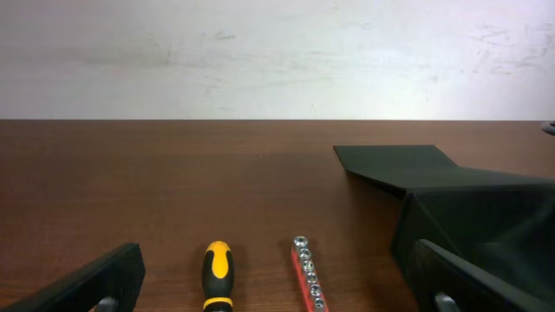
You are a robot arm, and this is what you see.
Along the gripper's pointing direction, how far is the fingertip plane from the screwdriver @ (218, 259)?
4.8 in

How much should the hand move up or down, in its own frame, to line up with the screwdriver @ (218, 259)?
5.0 in down

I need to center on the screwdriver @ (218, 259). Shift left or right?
left

